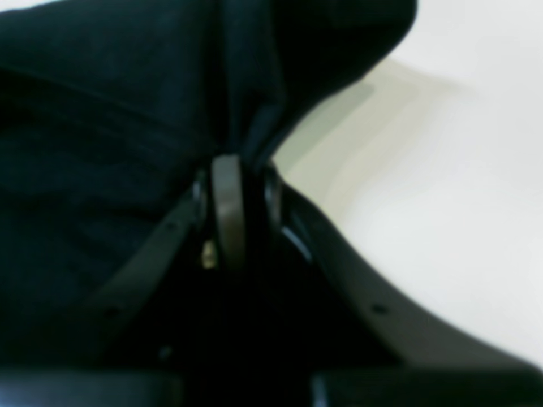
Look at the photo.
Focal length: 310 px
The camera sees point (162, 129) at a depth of 132 mm.
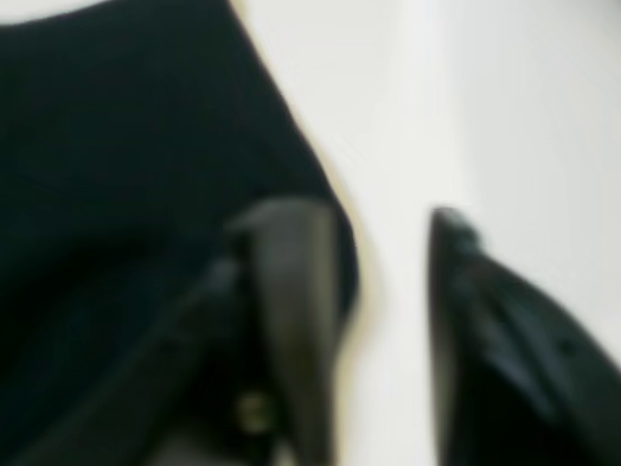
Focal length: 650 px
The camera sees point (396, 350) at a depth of 262 mm.
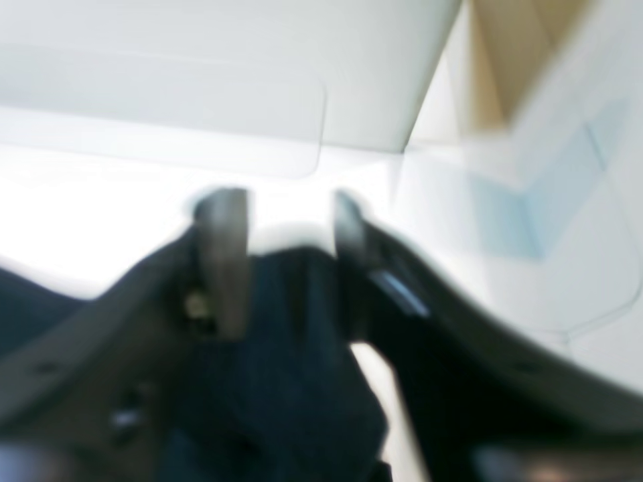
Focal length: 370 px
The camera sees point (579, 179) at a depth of 390 mm.
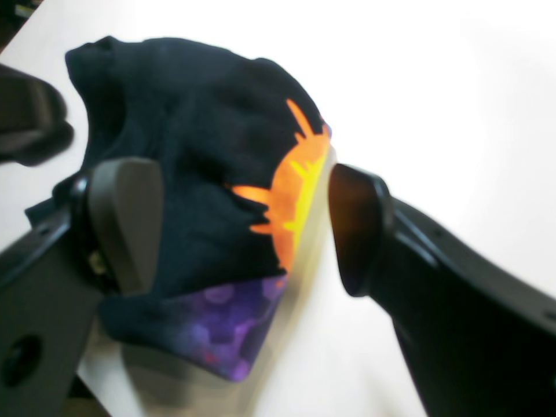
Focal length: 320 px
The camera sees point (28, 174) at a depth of 312 mm.
